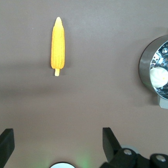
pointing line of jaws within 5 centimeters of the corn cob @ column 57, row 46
no
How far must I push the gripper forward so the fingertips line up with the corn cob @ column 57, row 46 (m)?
approximately 0.373 meters
